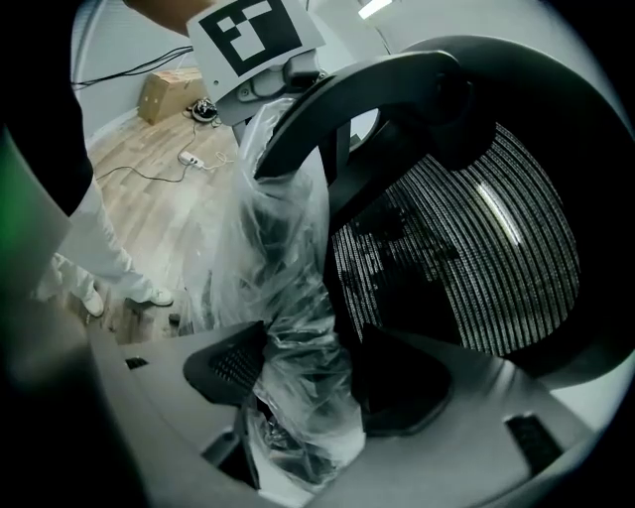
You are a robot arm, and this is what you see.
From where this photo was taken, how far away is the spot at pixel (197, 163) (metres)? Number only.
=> 1.048
